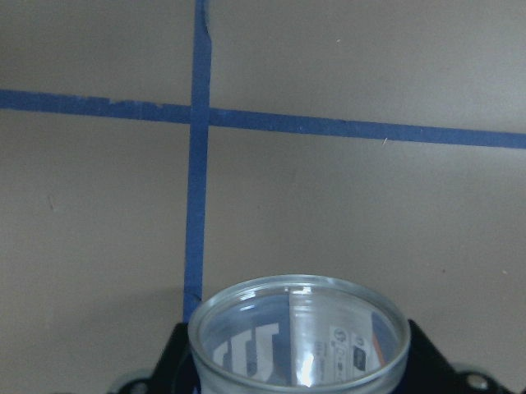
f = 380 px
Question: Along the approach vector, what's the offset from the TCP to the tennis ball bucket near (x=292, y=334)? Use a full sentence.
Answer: Along the gripper's pointing direction, the tennis ball bucket lies ahead of the fingertips by 0.7 cm.

